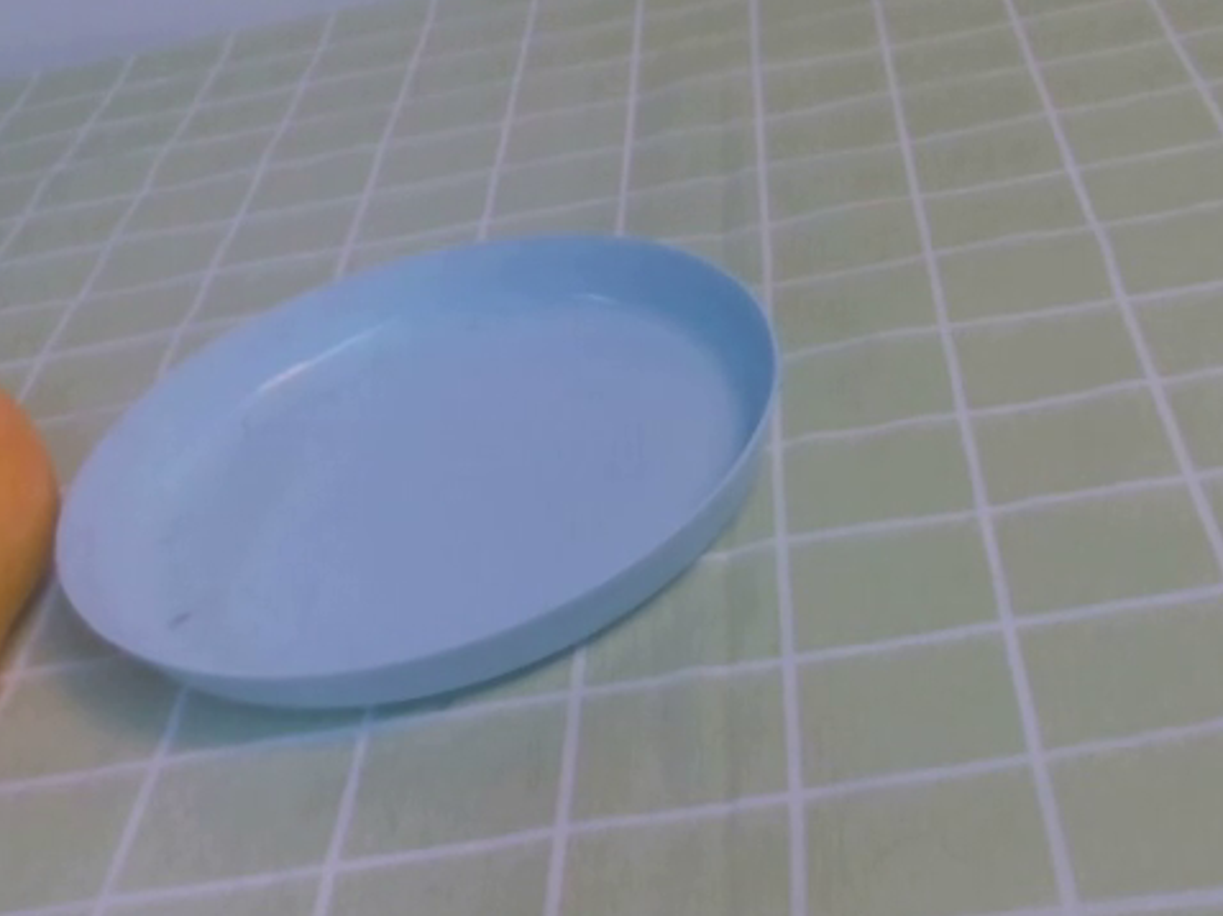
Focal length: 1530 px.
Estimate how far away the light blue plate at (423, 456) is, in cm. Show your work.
Physical span ≈ 18.0 cm
Edges: (66, 597), (777, 360)
Apparent span = sqrt((777 - 66)^2 + (597 - 360)^2) = 749 px
Depth = focal length * physical span / apparent span = 1530 * 18.0 / 749 = 36.8 cm
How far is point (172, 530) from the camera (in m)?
0.397
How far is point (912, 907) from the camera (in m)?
0.280
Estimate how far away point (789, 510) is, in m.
0.370
